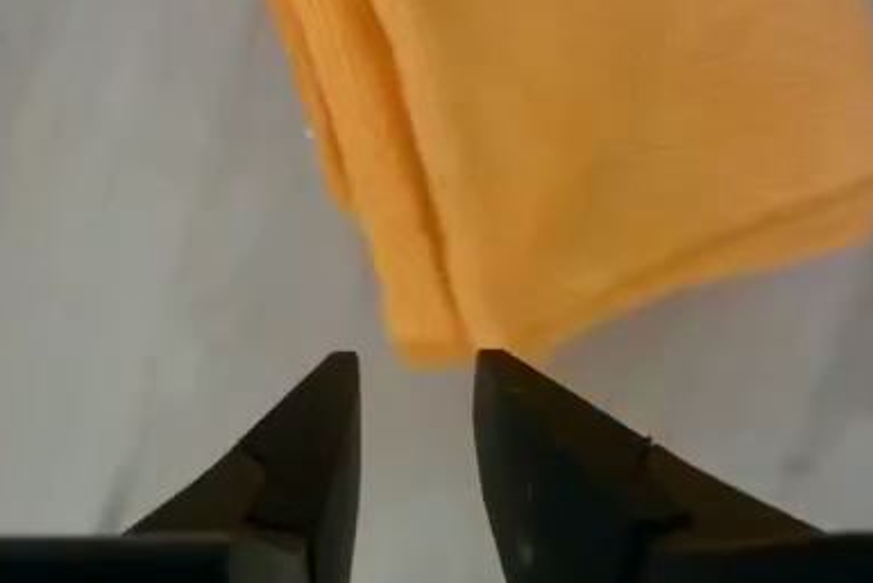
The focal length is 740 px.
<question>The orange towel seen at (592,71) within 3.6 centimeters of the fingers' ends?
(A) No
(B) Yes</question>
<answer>(A) No</answer>
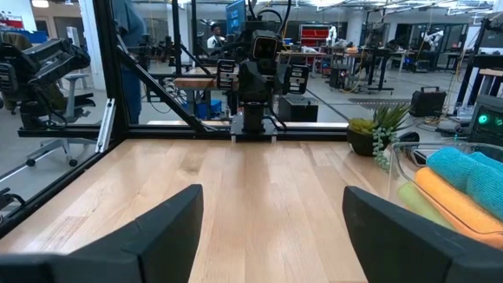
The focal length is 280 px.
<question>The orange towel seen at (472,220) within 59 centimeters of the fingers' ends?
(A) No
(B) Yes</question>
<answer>(B) Yes</answer>
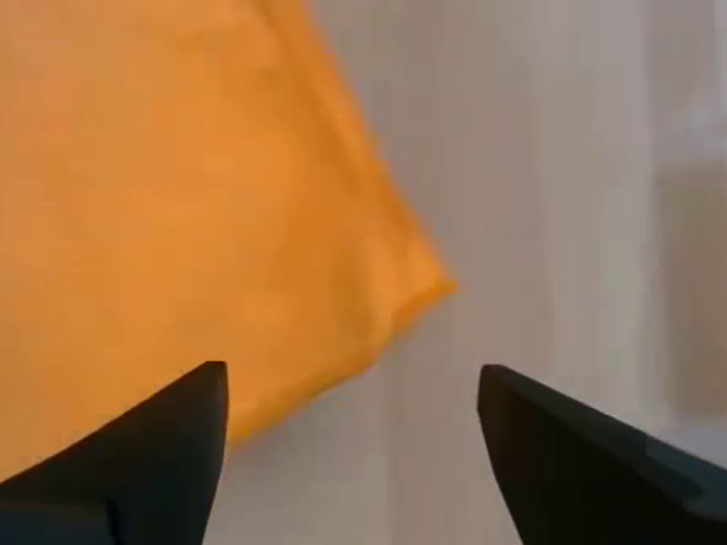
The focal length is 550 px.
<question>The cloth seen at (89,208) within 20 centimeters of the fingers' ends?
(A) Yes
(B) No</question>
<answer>(A) Yes</answer>
